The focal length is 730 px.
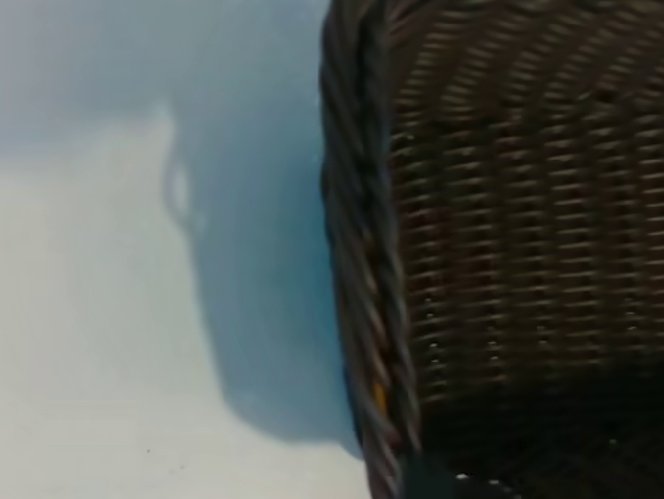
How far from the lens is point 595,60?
255 millimetres

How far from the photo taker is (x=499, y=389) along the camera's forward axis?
0.271 m

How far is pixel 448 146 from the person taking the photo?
0.871 feet

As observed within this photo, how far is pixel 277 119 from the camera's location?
10.07 inches

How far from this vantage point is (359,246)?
6.86 inches

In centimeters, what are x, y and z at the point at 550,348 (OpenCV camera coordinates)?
(8.3, 3.7, 27.8)

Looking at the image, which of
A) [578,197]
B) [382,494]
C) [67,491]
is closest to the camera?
[382,494]

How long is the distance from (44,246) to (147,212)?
0.110 feet

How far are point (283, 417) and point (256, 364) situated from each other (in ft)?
0.070

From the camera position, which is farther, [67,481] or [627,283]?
[627,283]

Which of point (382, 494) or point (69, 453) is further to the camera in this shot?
point (69, 453)

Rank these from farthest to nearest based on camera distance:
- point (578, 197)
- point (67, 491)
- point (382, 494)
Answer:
point (578, 197) → point (67, 491) → point (382, 494)

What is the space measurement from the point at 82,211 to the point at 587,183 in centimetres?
18.4

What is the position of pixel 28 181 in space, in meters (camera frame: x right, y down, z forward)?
(-0.095, -0.021, 0.230)

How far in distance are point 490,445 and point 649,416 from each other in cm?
6.8

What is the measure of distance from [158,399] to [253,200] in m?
0.074

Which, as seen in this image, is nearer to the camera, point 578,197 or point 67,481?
point 67,481

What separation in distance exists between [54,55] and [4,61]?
1.5 centimetres

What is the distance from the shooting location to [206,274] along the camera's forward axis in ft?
0.812

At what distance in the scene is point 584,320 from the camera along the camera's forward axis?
28.3 cm

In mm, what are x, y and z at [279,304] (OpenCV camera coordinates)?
(-19, 19, 256)

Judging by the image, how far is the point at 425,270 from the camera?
0.866 ft

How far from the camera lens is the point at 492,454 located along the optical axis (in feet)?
0.870
